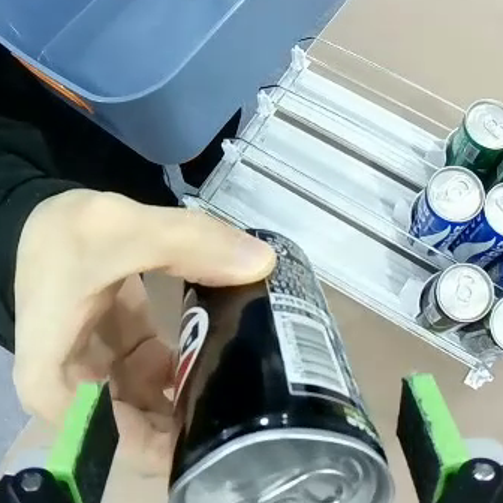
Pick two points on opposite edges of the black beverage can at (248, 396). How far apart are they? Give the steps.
Physical size ~ 4.4 cm
Opposite edges: (178, 396), (360, 396)
Apparent size = 360 - 178 = 182 px
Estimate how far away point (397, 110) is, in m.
0.63
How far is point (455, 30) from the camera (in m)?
0.65
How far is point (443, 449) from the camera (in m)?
0.11
